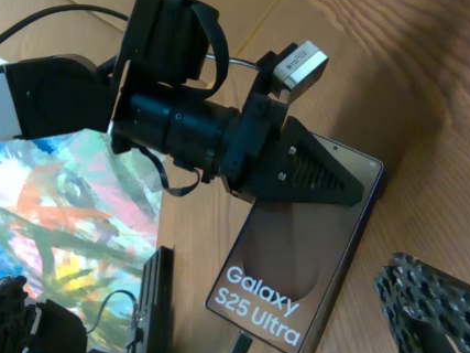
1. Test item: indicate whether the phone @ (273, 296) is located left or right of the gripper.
I'm going with right.
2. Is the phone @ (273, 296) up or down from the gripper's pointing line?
Shift down.
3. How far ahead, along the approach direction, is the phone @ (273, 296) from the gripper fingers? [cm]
12.8 centimeters ahead.
